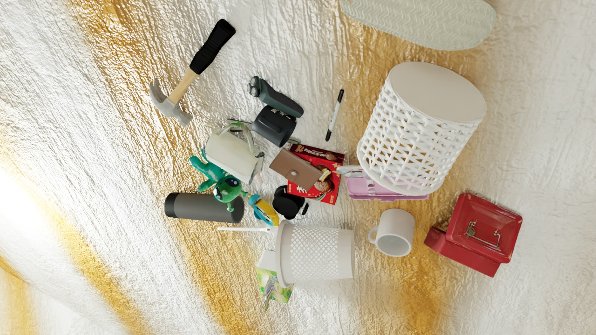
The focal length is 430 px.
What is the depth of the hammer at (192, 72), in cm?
100.4
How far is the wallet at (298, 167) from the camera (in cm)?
107.7
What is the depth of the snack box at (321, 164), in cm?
110.4
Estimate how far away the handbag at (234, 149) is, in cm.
107.7
